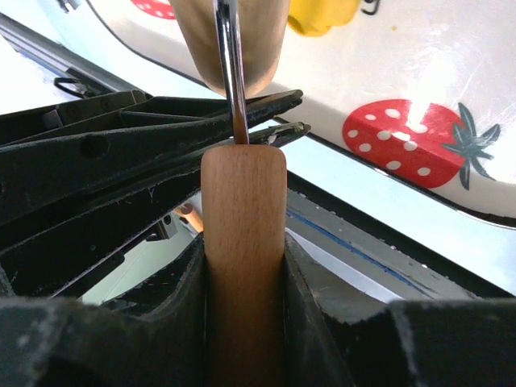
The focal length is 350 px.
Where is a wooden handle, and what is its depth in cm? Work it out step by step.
Pixel: (242, 168)
Opposite edges: (208, 266), (280, 266)
Size in the image = 280 - 208 = 72 px
Real size ~ 2.3 cm
Distance = focal length * real size / size in the image = 350 * 2.3 / 72 = 11.2 cm
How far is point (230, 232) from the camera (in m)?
0.11
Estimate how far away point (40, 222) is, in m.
0.11
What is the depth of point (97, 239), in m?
0.12
